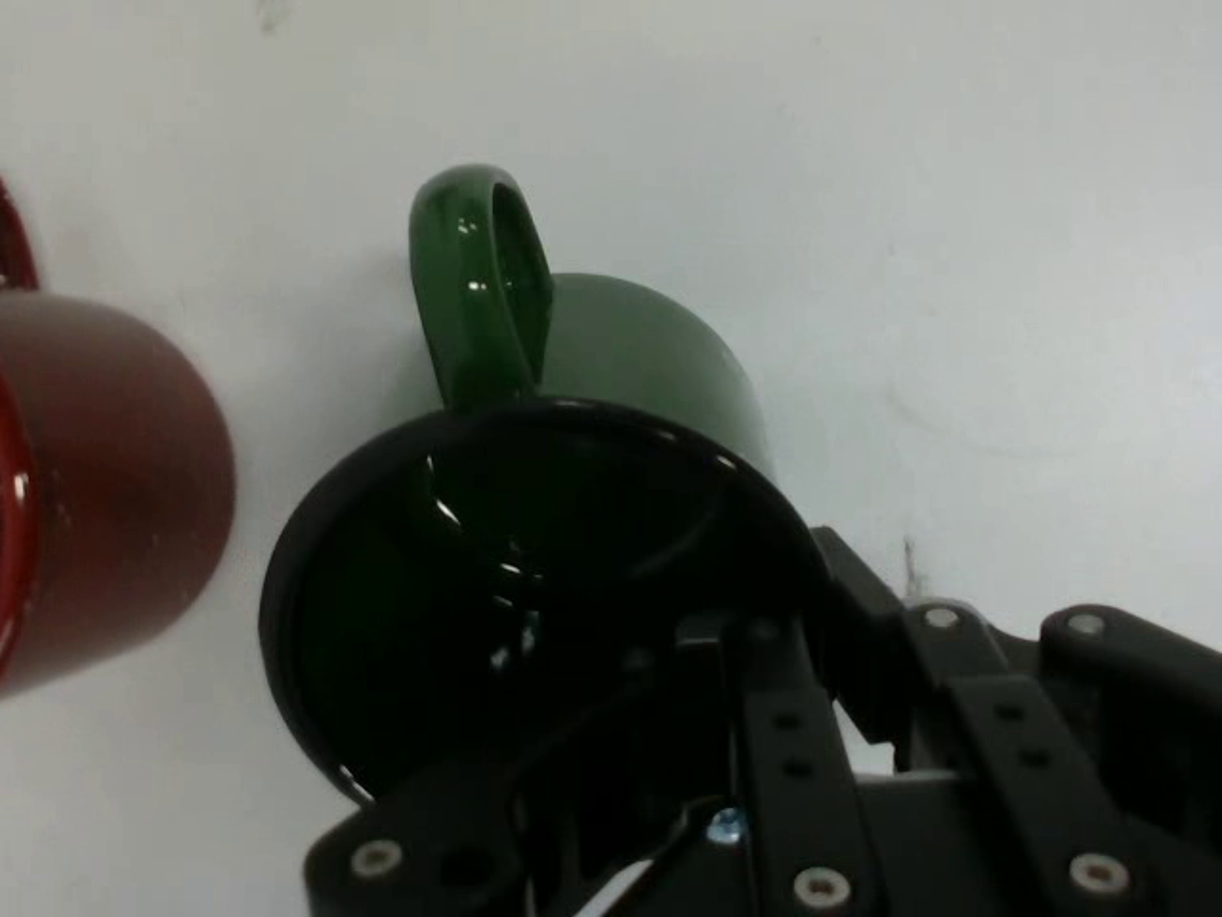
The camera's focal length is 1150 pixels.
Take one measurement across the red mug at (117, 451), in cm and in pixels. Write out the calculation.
Actual span ≈ 7.4 cm
Edges: (117, 312), (117, 650)
Span in the image = 650 - 312 = 338 px
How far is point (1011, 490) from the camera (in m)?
0.258
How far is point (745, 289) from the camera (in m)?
0.260
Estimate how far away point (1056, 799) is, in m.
0.102
